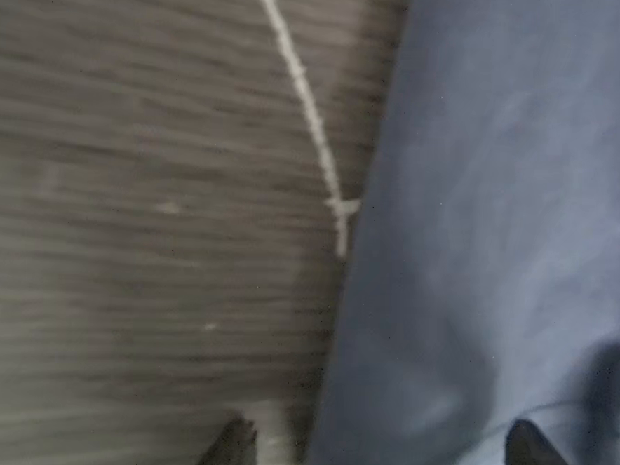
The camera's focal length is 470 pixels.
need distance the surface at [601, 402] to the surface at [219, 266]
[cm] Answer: Straight line: 10.2 cm.
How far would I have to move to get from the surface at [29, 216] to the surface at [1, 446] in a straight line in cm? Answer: Around 4.1 cm.
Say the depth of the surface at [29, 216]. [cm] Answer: Approximately 7.0 cm.
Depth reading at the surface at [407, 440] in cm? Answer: It's 9.7 cm away.
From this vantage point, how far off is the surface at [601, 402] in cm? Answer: 11.5 cm from the camera.
